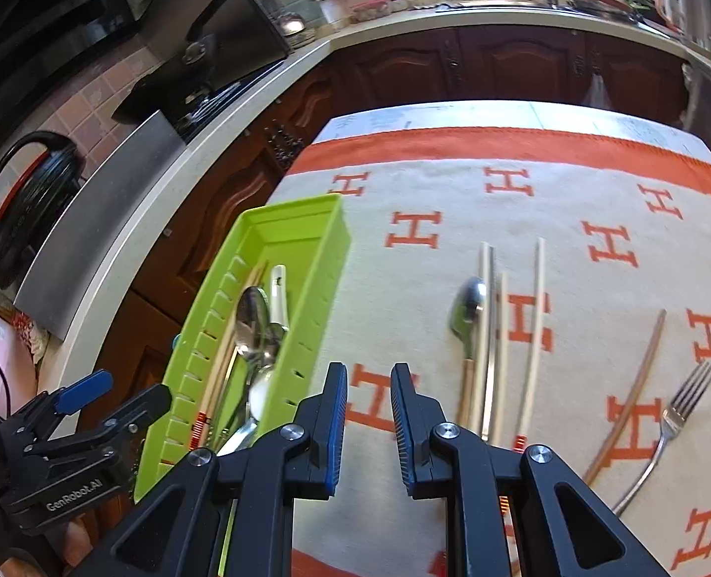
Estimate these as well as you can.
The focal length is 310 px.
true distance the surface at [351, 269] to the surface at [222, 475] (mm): 210
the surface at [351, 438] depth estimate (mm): 181
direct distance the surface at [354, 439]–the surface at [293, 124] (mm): 639
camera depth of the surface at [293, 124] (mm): 600
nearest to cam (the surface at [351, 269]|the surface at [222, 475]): surface at [222, 475]
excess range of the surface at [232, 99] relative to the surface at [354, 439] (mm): 316
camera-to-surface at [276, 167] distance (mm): 565
